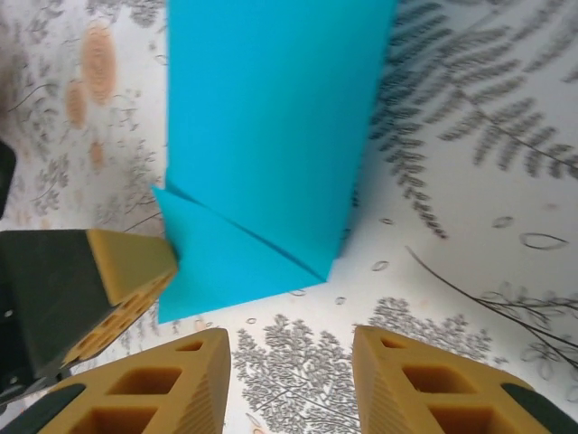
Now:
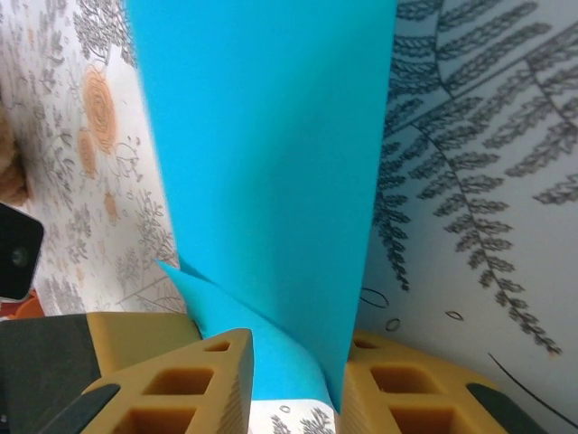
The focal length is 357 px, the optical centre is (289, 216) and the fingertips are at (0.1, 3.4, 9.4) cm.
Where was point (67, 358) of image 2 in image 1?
[72, 265]
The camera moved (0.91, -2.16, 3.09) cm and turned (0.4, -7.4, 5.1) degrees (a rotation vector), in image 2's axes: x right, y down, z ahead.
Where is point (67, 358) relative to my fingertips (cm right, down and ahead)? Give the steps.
Match in image 1: (72, 265)
Lens distortion: small
With the camera's turn undone = (72, 265) rotated by (-0.4, 7.4, -5.1) degrees = (135, 280)
Shift in y = 280 - 358 = -78 px
Pixels from centre = 280 - 216 = 64 px
Depth = (focal length * move down - pixels from centre * move ahead) / shift = (357 * (-2.16) - 64 * 3.09) / (-78) = (-771.12 - 197.76) / (-78) = -968.88 / (-78) = 12.4 cm
Right of the camera = (x - centre x) * depth / focal length = (67 - 289) * 12.4 / 357 = -7.7 cm
Down from the camera = (y - centre y) * depth / focal length = (358 - 216) * 12.4 / 357 = 4.9 cm
From the fingertips = (right, down, depth) - fingertips = (-7.7, 4.9, 12.4) - (0.1, 3.4, 9.4) = (-7.8, 1.5, 3.0) cm
Between the fingers? no
